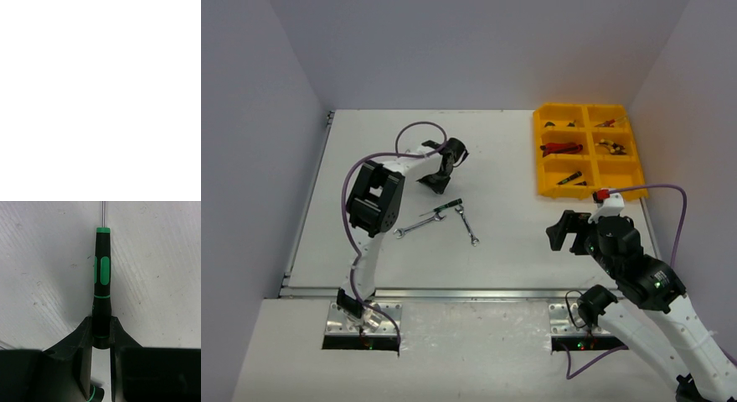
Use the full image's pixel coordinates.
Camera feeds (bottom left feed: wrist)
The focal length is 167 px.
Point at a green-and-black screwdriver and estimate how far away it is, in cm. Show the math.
Location: (101, 278)
Edge pixels: (101, 226), (101, 348)
Size in pixels = 348 - 226 = 122 px
True size: about 9.6 cm
Distance from the camera = focal length * true size / size in pixels = 167 * 9.6 / 122 = 13.1 cm
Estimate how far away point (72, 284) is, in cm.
13.4
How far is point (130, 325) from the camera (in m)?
0.159
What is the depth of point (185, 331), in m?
0.174
